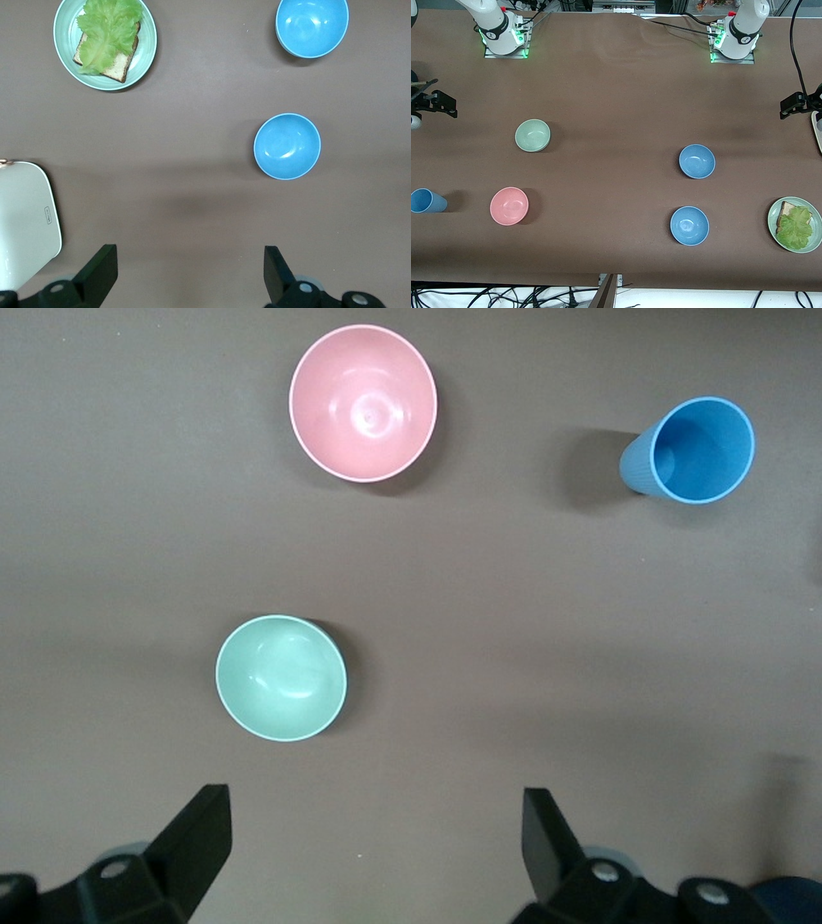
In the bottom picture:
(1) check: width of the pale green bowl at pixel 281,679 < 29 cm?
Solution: yes
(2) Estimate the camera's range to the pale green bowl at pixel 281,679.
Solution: 560 mm
